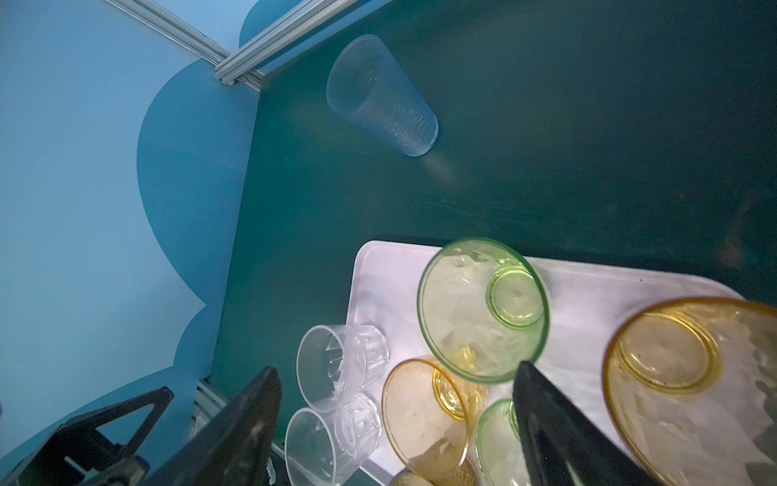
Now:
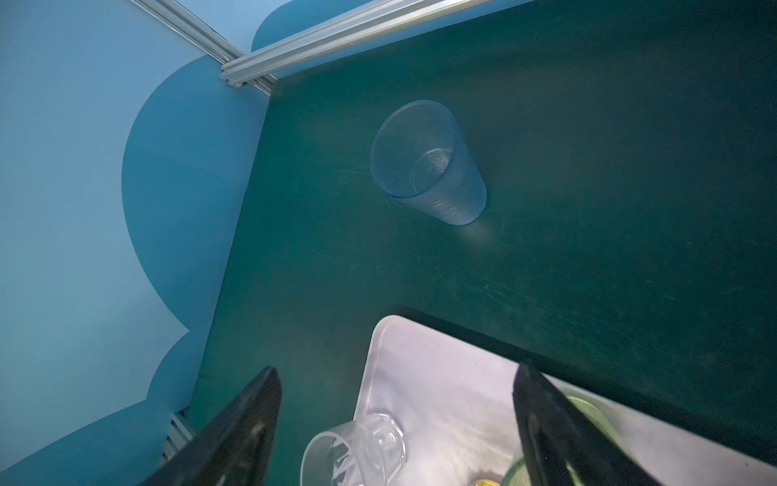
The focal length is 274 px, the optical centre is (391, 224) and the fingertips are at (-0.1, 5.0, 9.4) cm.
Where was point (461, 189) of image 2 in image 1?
[395, 96]
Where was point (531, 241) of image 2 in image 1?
[475, 154]
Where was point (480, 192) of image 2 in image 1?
[428, 119]
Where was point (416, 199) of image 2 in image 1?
[360, 114]
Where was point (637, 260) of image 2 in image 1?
[555, 146]
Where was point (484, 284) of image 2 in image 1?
[441, 198]
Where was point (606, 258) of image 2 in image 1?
[531, 151]
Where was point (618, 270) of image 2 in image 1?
[541, 158]
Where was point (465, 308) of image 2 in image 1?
[428, 222]
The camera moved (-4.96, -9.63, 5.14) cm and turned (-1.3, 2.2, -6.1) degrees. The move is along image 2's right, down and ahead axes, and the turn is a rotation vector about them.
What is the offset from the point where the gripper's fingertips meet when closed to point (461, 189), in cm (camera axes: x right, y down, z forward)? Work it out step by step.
Same point in image 1: (395, 96)
Lens distortion: small, but non-square pixels can throw off triangulation
Depth ~ 24.9 cm
Right of the camera ~ 6.4 cm
Down from the camera ~ -2.9 cm
Offset = (right, down, depth) - fingertips = (6.4, -2.9, 24.9) - (-0.1, 5.0, 9.4) = (6.5, -7.9, 15.5) cm
Would closing now pinch that exact spot? no
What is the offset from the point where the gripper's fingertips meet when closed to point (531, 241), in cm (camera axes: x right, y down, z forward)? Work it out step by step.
Same point in image 1: (475, 154)
Lens distortion: small, but non-square pixels can throw off triangulation
Depth ~ 29.3 cm
Right of the camera = (x - centre x) * depth / focal length = (531 - 391) * 29.3 / 274 = 15.0 cm
Down from the camera = (y - centre y) * depth / focal length = (241 - 224) * 29.3 / 274 = 1.8 cm
Offset = (right, down, depth) - fingertips = (15.0, 1.8, 29.3) - (-0.1, 5.0, 9.4) = (15.1, -3.2, 19.9) cm
Would closing now pinch that exact spot? no
